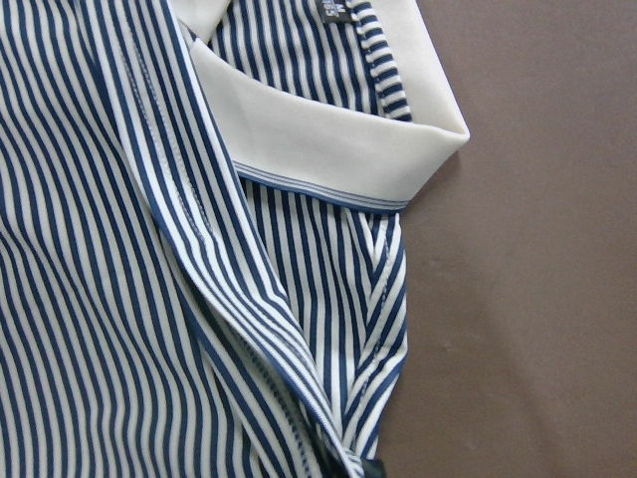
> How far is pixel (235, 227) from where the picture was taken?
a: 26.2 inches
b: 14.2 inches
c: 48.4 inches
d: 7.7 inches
d
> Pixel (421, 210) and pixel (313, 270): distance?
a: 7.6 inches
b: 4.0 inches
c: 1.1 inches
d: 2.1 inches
d
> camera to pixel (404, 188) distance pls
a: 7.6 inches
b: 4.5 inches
a
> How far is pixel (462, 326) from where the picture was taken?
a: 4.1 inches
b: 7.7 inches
b
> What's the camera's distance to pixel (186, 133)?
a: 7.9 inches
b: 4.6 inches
a
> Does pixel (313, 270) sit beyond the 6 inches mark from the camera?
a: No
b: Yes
b
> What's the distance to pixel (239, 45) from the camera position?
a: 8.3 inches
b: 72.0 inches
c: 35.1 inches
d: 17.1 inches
a
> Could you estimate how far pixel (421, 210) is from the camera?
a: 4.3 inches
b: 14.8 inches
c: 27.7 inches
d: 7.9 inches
d
